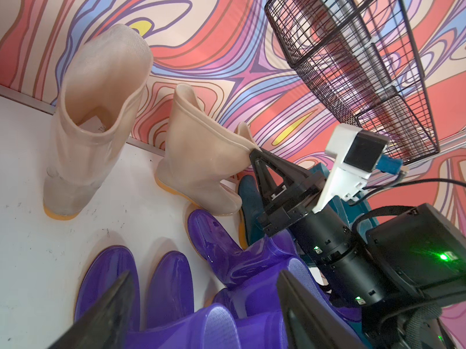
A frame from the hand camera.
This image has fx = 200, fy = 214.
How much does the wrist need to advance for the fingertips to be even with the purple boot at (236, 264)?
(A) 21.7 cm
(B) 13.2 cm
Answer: (A) 21.7 cm
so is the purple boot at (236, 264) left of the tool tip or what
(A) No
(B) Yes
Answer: (A) No
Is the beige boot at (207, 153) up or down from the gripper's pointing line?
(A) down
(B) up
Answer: (A) down
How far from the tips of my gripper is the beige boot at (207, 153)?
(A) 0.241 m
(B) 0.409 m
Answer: (A) 0.241 m
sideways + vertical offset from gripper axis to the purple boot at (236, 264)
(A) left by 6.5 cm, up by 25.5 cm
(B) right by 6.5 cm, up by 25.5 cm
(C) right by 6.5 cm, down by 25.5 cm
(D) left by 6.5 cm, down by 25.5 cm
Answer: (C) right by 6.5 cm, down by 25.5 cm
